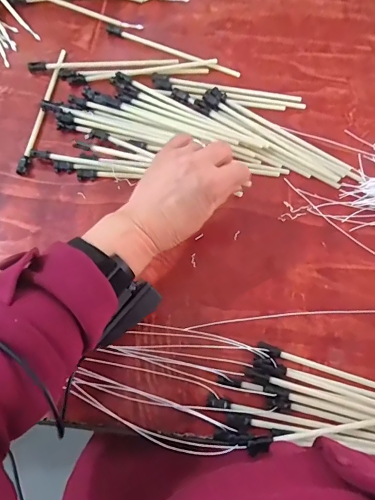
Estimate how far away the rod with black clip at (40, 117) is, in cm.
47.4
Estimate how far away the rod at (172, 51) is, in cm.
51.6
